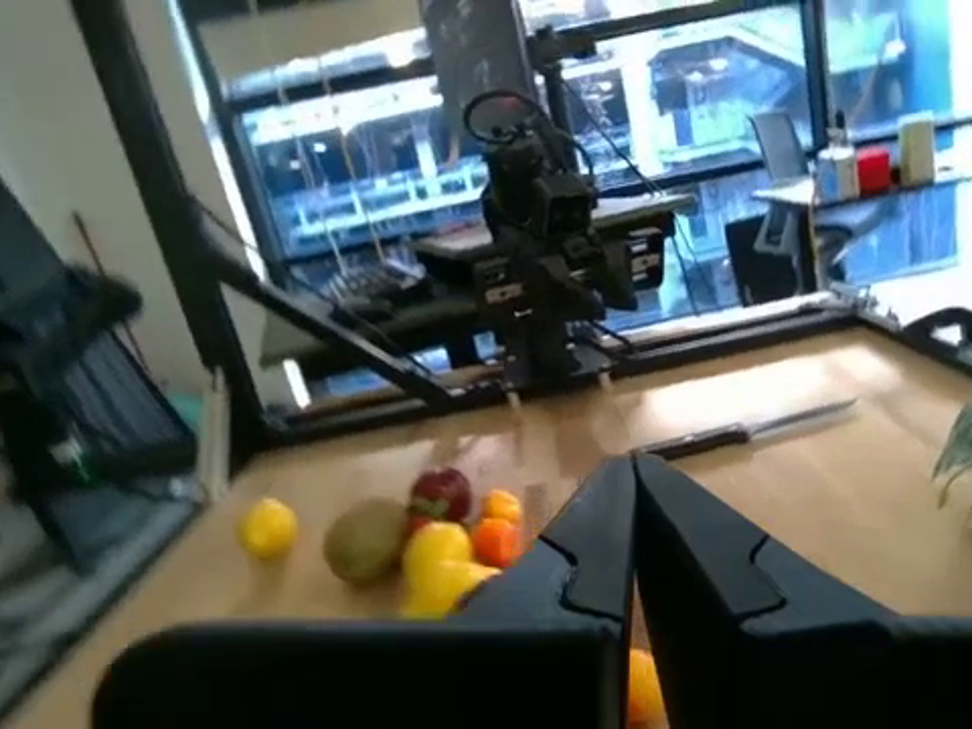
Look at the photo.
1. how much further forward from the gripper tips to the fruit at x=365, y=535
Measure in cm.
Roughly 28.4cm.
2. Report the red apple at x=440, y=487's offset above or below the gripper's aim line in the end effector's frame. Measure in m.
0.204m down.
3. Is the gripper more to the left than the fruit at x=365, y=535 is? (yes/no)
No.
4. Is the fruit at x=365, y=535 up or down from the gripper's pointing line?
Down.
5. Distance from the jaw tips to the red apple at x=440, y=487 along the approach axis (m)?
Roughly 0.335m.
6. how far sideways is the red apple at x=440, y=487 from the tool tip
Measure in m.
0.116m to the left.
